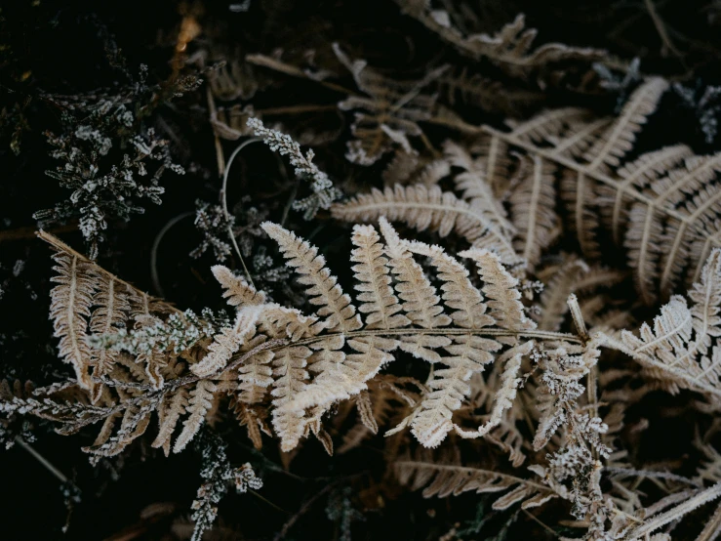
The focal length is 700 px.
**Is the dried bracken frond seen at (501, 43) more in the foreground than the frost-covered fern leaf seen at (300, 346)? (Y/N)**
N

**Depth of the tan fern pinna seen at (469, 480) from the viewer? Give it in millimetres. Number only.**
286

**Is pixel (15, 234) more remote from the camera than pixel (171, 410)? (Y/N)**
Y

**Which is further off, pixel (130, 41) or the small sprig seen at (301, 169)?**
pixel (130, 41)

